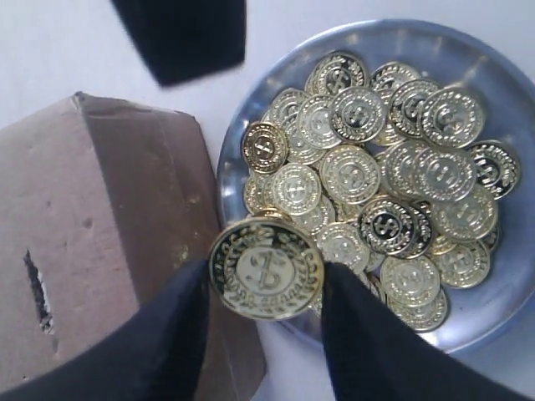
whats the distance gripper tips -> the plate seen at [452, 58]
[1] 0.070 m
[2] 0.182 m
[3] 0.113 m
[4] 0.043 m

2

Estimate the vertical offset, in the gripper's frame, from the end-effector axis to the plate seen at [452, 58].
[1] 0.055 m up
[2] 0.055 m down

1

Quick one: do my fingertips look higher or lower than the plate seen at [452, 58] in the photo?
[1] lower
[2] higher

1

